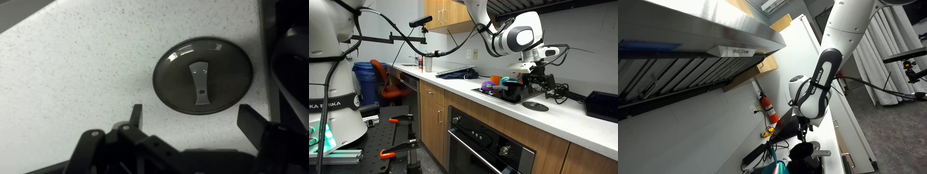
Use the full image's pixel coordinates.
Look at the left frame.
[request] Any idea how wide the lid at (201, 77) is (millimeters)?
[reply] ~110 mm
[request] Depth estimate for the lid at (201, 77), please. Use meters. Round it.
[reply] ~0.19 m
